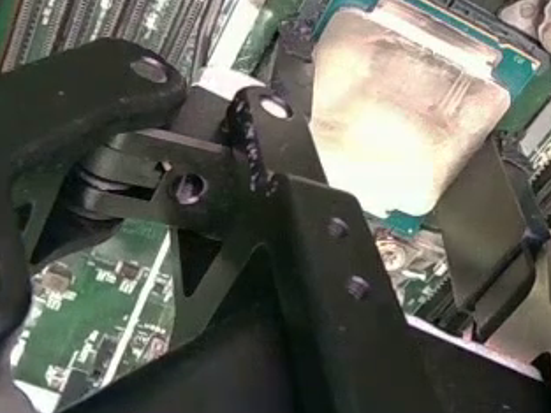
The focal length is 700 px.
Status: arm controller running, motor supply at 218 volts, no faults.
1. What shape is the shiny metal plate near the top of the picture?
It is roughly square with rounded corners.
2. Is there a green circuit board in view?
Yes, there is.
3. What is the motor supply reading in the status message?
The motor supply reads 218 volts.
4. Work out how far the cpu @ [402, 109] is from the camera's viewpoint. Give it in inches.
5.6 in
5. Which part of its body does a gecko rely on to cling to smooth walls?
A gecko clings with its toe pads, which are covered in tiny hair-like structures.
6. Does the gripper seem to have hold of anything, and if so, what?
It's hard to tell, because the black gripper parts hide much of the view and no held object is plain to see.
